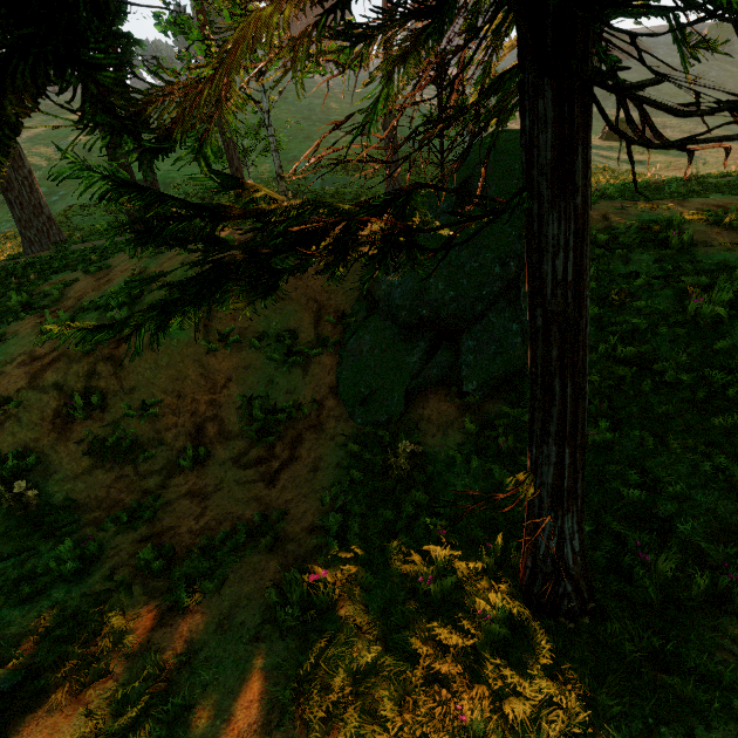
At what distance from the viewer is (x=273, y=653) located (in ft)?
12.3

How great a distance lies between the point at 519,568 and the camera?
4.08 m

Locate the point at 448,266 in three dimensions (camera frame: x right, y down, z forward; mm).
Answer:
(1462, -1891, 6924)

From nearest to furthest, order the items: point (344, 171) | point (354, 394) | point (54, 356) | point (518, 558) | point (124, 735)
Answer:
1. point (124, 735)
2. point (518, 558)
3. point (354, 394)
4. point (54, 356)
5. point (344, 171)

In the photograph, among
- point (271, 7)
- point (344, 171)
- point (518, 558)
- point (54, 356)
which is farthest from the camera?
point (344, 171)

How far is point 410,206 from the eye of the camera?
2.75m

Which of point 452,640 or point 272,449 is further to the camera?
point 272,449

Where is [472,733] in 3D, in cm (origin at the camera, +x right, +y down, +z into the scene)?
(80, 280, 290)

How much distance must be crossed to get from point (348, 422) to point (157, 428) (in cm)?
395

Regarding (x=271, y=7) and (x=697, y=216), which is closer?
(x=271, y=7)

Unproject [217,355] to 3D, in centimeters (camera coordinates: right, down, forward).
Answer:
(-330, -29, 814)

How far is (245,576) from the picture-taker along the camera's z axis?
184 inches

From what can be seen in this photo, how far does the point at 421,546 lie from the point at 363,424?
2711 millimetres

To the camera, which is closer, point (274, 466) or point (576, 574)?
point (576, 574)

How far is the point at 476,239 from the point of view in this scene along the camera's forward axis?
6833 mm

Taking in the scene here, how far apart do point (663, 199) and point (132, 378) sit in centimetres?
1299

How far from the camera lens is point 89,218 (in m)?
28.0

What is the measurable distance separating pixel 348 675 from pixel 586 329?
3.61 meters

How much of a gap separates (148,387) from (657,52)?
11175 cm

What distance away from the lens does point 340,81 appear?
70491 millimetres

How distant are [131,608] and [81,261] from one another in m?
12.6

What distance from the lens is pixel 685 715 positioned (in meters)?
2.86

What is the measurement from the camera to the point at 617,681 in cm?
309
